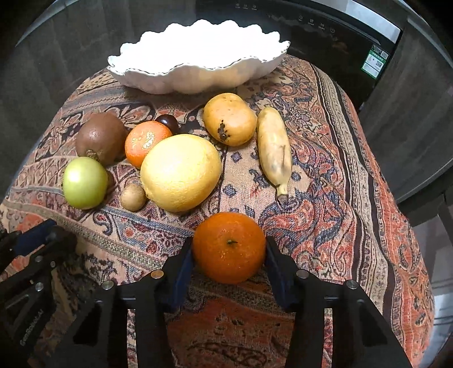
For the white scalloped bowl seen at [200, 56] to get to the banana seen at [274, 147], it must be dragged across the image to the right.
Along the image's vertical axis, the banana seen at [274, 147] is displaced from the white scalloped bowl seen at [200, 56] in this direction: down.
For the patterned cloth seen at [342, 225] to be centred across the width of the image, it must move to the left.
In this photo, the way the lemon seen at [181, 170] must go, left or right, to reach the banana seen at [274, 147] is right.
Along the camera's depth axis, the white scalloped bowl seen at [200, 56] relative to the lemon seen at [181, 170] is farther.
